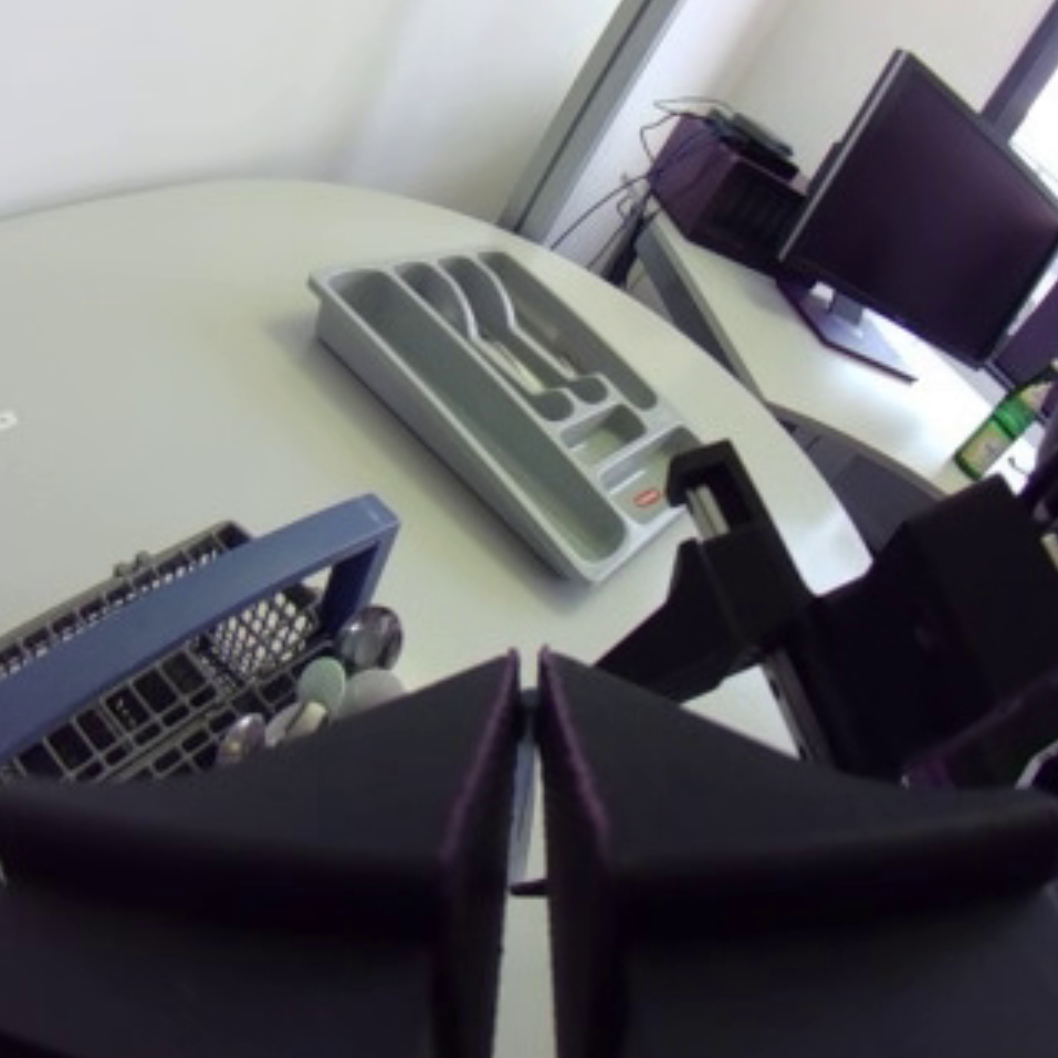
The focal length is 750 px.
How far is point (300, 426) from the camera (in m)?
0.573
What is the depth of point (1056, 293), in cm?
134.5
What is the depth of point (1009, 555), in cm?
12.7
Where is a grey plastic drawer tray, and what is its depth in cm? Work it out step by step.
Pixel: (489, 389)
Edges: (387, 263), (655, 530)
Size in pixels = √((655 − 387)² + (530 − 263)²) = 378 px
Actual size ≈ 36.1 cm
Depth = focal length × actual size / size in pixels = 750 × 36.1 / 378 = 71.6 cm
